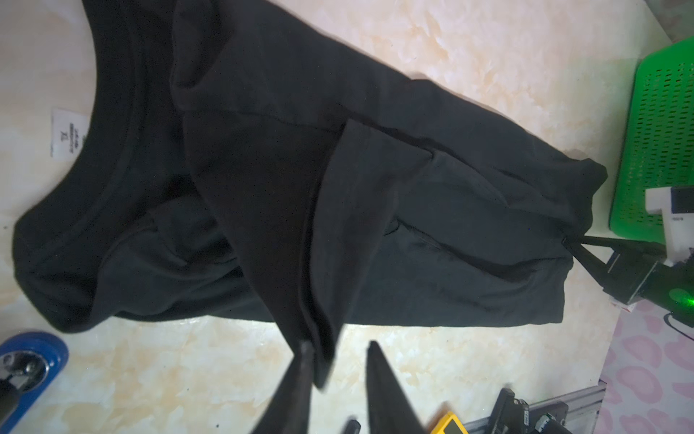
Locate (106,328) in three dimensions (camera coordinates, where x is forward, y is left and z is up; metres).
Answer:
(0.181, 0.174, -0.078)

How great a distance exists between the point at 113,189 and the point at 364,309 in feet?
0.780

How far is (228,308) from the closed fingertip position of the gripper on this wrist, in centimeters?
14.2

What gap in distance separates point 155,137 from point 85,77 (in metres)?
0.048

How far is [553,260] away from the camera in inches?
15.53

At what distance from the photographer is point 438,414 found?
0.362m

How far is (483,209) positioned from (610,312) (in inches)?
21.44

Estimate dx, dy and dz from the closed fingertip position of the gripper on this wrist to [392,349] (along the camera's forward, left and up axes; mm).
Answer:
(206, -67, -103)

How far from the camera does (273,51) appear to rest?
18.2 centimetres

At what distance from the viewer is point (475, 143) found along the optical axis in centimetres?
28.8

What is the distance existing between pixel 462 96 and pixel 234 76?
0.247m

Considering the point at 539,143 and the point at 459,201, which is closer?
the point at 459,201

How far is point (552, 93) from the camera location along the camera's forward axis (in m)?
0.347

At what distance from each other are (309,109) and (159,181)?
4.89 inches

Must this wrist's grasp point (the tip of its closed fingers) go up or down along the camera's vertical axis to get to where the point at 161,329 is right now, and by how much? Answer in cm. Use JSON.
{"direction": "down", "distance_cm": 3.4}

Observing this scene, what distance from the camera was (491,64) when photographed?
0.292m

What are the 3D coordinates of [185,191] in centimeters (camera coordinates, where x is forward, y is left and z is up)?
(18.4, 11.6, 1.8)

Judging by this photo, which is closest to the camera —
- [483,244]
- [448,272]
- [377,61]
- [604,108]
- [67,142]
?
[67,142]

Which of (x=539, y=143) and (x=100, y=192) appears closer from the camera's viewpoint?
(x=100, y=192)

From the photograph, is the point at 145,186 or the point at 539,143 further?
the point at 539,143

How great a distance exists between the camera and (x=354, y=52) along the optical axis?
0.214 meters

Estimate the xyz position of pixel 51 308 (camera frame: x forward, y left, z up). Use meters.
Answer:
(0.163, 0.193, -0.058)

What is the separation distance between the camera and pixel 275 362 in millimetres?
242

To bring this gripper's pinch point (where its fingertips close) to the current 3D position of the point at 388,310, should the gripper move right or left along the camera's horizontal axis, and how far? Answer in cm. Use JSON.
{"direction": "right", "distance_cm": 5.8}

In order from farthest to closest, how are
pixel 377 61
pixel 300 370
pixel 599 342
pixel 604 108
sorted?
pixel 599 342 > pixel 604 108 > pixel 377 61 > pixel 300 370

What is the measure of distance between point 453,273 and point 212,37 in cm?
32.0

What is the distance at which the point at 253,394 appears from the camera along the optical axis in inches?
9.35
